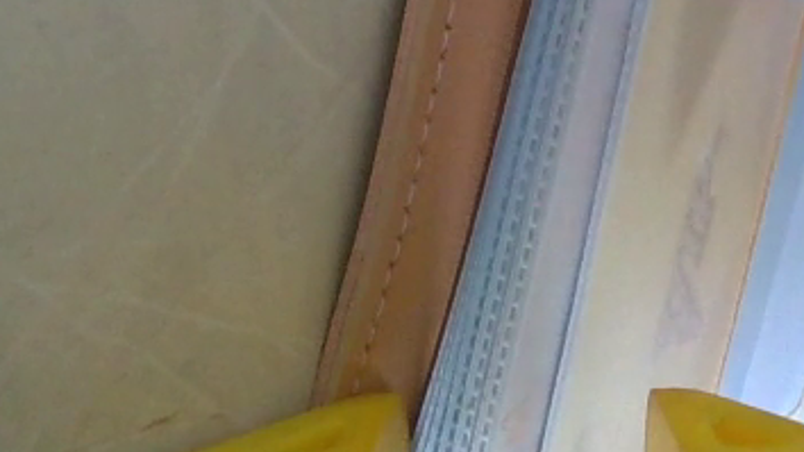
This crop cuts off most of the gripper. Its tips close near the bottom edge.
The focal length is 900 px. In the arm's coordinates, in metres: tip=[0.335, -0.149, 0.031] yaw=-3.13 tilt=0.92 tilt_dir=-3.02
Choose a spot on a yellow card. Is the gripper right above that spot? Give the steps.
Yellow card: at (718, 57)
Going straight down, the gripper lands at: (490, 420)
Gap right in the picture ≈ 0.048 m
Gap up in the picture ≈ 0.028 m
Picture right, in the arm's axes = (cos(yaw), sin(yaw)) = (cos(-3.13), sin(-3.13)) = (-1.000, -0.012)
Picture up, in the arm's axes = (-sin(yaw), cos(yaw)) = (0.012, -1.000)
Move = gap right · picture right + gap up · picture up = 0.048 · (-1.000, -0.012) + 0.028 · (0.012, -1.000) = (-0.048, -0.029) m
New position = tip + move = (0.335, -0.149) + (-0.048, -0.029) = (0.287, -0.178) m
Distance to move = √((-0.048)² + (-0.029)²) = 0.056 m
Lined up (within 0.02 m)? 0.056 ≥ 0.02, so no
